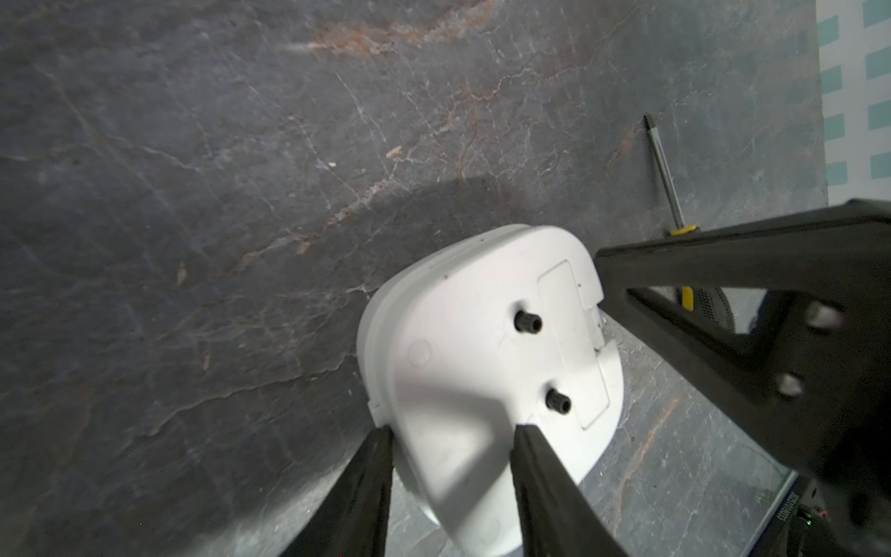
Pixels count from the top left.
delta to the small black knob located at (x=527, y=321) (gripper frame) - Right 25 mm, then up 29 mm, then forward 20 mm
